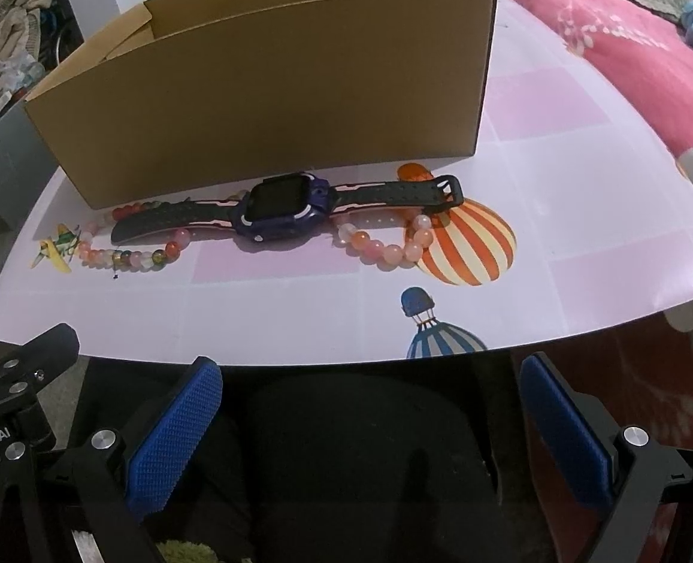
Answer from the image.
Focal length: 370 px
> Find the depth of the spot at pixel [116, 15]. I need it in metres. Roughly is fine.
The spot at pixel [116, 15] lies at roughly 1.06 meters from the camera.
> Find the depth of the spot at pixel [432, 35]. I need it in metres. Roughly is fine.
The spot at pixel [432, 35] lies at roughly 0.14 meters from the camera.
> Find the depth of the spot at pixel [265, 305]. I need it in metres. Roughly is fine.
The spot at pixel [265, 305] lies at roughly 0.17 meters from the camera.
> Find the depth of the spot at pixel [141, 146]. I need it in metres. Roughly is fine.
The spot at pixel [141, 146] lies at roughly 0.20 meters from the camera.
> Find the depth of the spot at pixel [307, 306]. I need it in metres. Roughly is fine.
The spot at pixel [307, 306] lies at roughly 0.17 meters from the camera.
> Find the depth of the spot at pixel [668, 117]. I need it in metres. Roughly is fine.
The spot at pixel [668, 117] lies at roughly 0.18 meters from the camera.
